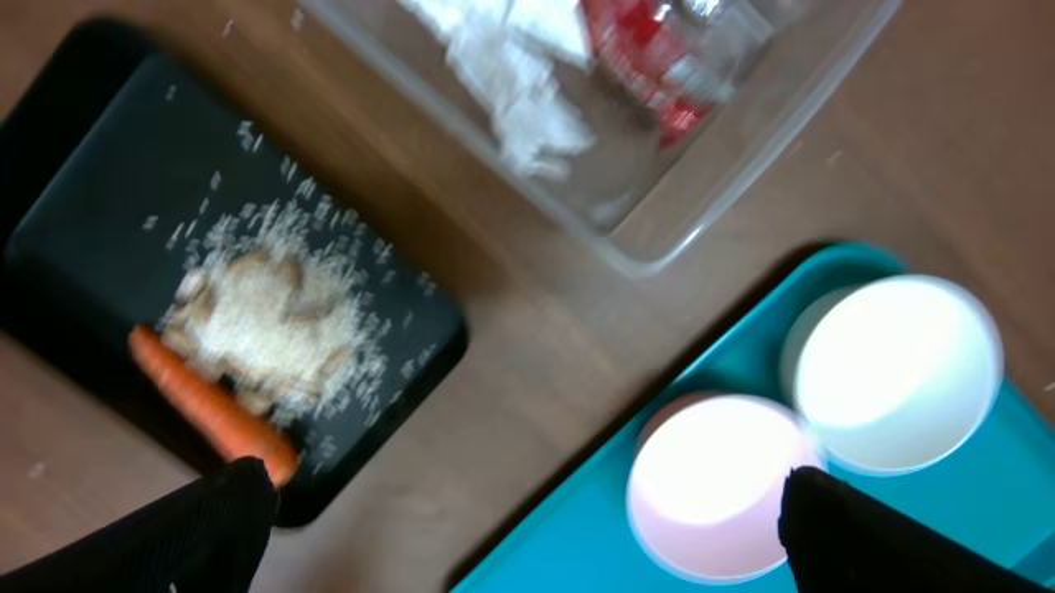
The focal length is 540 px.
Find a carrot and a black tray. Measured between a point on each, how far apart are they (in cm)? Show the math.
Carrot: at (236, 430), depth ≈ 32.7 cm
Black tray: at (119, 132), depth ≈ 31.7 cm
Gap across the image ≈ 19.2 cm
Depth gap = 32.7 − 31.7 = 1.0 cm
Total distance = √(gap across the image² + depth gap²) = √(19.2² + 1.0²) = 19.2 cm
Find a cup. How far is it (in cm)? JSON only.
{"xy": [892, 356], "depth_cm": 33.9}
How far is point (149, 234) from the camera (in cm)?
32.7
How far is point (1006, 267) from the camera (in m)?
0.352
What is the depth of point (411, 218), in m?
0.335
